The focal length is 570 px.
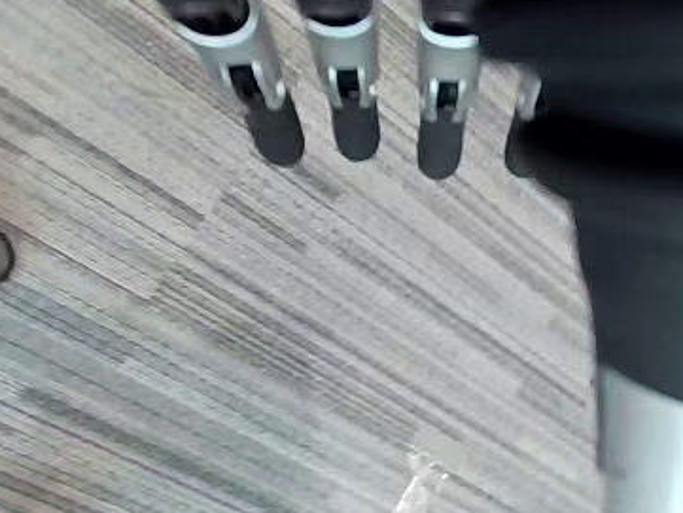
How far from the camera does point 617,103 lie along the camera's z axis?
62 millimetres

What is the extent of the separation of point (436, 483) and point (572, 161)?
63.1 centimetres

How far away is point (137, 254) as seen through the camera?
22.86 inches

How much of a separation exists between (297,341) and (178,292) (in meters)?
0.126

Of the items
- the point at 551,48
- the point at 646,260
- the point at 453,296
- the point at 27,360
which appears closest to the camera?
the point at 646,260

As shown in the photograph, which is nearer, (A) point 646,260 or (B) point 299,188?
(A) point 646,260

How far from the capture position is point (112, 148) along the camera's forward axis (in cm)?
58.8

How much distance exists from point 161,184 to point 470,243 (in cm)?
34.3

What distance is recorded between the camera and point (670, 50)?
0.072 m

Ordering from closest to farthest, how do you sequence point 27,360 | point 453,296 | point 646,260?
point 646,260, point 27,360, point 453,296

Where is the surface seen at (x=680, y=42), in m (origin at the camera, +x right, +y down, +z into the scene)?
(0.044, -0.028, 0.071)

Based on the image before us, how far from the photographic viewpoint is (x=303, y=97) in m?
0.649

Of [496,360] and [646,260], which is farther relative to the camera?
[496,360]

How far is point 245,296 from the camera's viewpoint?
1.973 ft

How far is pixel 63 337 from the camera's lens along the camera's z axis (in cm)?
55.6

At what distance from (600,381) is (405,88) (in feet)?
2.074

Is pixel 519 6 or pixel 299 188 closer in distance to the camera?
pixel 519 6

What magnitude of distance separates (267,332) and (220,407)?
8.8 cm

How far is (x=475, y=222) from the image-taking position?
68.8 centimetres

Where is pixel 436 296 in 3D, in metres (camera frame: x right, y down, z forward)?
(0.110, 0.048, 0.659)

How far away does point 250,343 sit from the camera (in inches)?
23.44

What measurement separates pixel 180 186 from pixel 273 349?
185 mm

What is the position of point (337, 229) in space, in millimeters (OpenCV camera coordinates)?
(-4, -28, 638)
